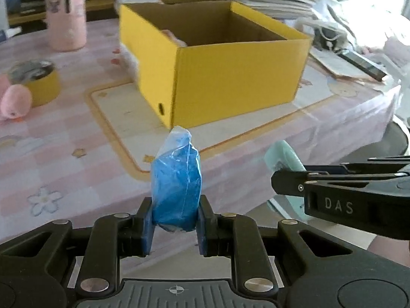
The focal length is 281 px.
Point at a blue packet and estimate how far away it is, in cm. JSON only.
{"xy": [176, 187], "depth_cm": 12.2}
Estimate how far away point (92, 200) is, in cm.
27.2
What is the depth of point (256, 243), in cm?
7.8
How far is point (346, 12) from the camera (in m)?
1.370
